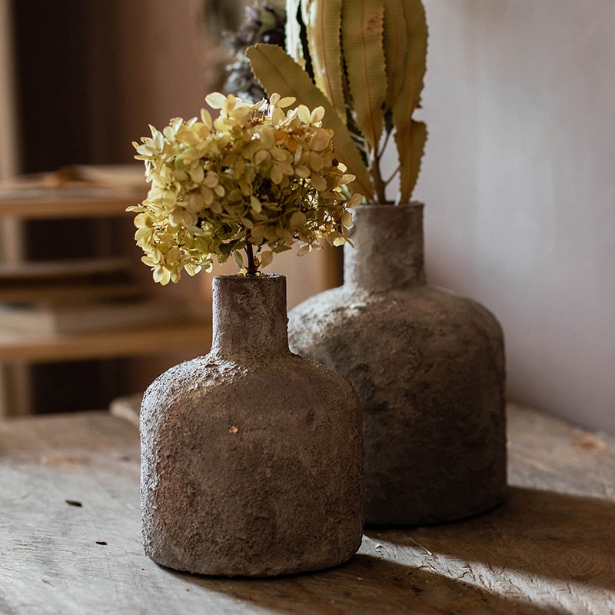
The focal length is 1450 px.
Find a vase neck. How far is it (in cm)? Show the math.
Location: (386, 248)
Endpoints: (367, 290), (405, 204)
Size in the image = √((405 − 367)² + (290 − 204)²) = 94 px
Physical size ≈ 7.8 cm
Depth = focal length × physical size ÷ size in the image = 1450 × 7.8 ÷ 94 = 120.3 cm
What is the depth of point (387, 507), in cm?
118.2
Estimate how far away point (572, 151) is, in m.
1.46
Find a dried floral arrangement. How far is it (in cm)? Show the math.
Location: (241, 187)
Endpoints: (134, 219), (337, 161)
Size in the image = √((337 − 134)² + (219 − 161)²) = 211 px
Physical size ≈ 15.1 cm
Depth = focal length × physical size ÷ size in the image = 1450 × 15.1 ÷ 211 = 103.8 cm
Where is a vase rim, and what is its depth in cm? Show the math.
Location: (250, 277)
Endpoints: (214, 277), (285, 277)
Size in the image = 285 − 214 = 71 px
Physical size ≈ 5.3 cm
Depth = focal length × physical size ÷ size in the image = 1450 × 5.3 ÷ 71 = 108.2 cm
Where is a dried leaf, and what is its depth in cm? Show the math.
Location: (310, 96)
Endpoints: (258, 45), (372, 194)
Size in the image = √((372 − 258)² + (194 − 45)²) = 188 px
Physical size ≈ 15.1 cm
Depth = focal length × physical size ÷ size in the image = 1450 × 15.1 ÷ 188 = 116.5 cm
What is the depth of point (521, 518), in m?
1.21
